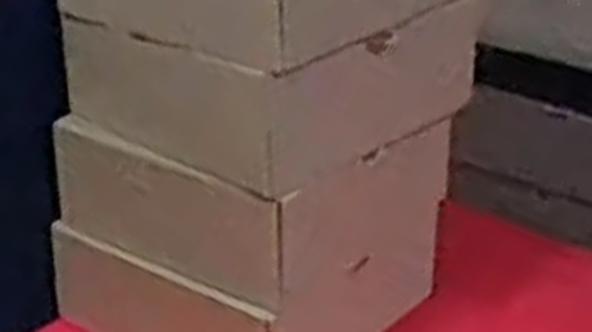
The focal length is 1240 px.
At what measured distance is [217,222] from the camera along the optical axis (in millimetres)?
1032

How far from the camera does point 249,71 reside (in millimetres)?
944

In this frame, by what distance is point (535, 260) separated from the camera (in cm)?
134.0

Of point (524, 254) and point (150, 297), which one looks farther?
point (524, 254)

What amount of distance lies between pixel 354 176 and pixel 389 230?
82mm

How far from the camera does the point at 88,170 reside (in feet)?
3.605

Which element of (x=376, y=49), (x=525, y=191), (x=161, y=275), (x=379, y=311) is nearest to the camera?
(x=376, y=49)

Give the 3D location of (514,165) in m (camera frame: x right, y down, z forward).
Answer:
(0.255, -0.002, 1.484)

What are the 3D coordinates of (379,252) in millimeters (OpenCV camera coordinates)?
(77, 80, 1169)

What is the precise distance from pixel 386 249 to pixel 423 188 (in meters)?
0.085

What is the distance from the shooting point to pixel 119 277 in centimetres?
111.4

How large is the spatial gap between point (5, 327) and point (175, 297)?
0.626 ft

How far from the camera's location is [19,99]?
1101 mm

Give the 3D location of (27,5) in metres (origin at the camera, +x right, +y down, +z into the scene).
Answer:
(-0.233, -0.139, 1.059)

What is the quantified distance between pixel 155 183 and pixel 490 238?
1.307 ft

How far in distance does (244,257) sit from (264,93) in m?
0.160

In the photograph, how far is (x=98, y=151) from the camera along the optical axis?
1.082m

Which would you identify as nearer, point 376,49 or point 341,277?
point 376,49

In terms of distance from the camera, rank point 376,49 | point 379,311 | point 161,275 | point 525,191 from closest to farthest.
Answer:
point 376,49
point 161,275
point 379,311
point 525,191

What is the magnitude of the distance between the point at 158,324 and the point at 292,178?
174 millimetres

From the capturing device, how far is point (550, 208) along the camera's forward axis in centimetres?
156.2

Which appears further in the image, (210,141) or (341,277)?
(341,277)

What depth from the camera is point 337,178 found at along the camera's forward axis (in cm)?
109.1
